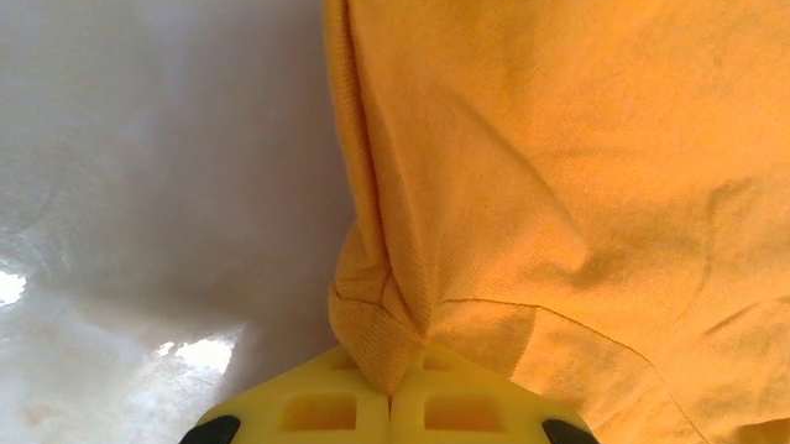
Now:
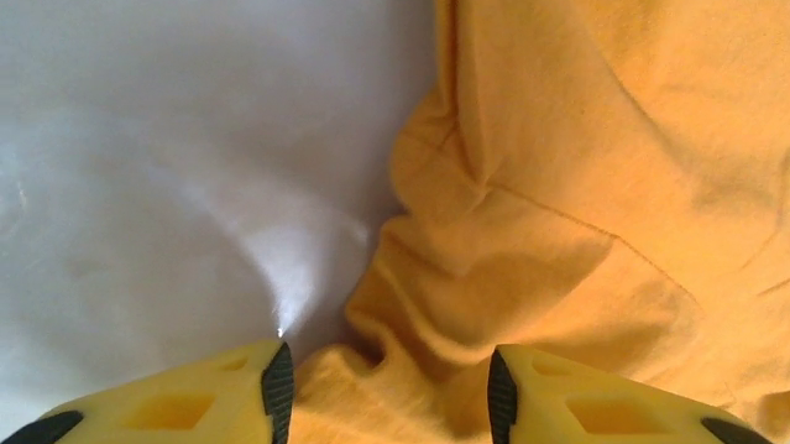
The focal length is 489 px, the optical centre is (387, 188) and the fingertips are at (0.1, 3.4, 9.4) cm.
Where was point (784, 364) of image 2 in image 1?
[754, 399]
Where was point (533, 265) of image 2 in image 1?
[471, 357]
